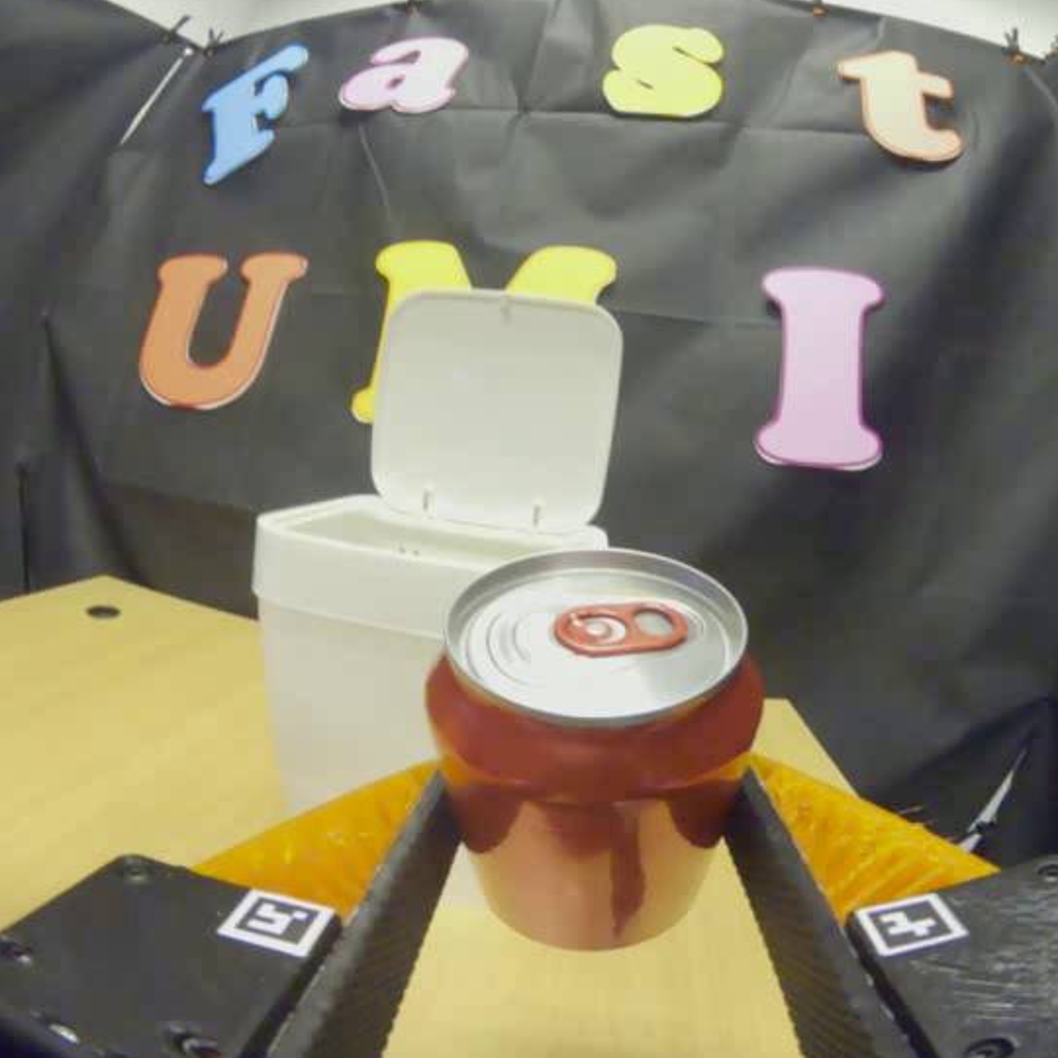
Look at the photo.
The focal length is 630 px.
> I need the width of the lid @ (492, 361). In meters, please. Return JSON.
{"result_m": 0.193}
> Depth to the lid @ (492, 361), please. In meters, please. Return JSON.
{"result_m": 0.477}
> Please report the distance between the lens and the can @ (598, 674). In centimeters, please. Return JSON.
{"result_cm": 10.0}
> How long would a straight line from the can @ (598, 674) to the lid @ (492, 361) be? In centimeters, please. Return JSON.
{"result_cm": 41.5}
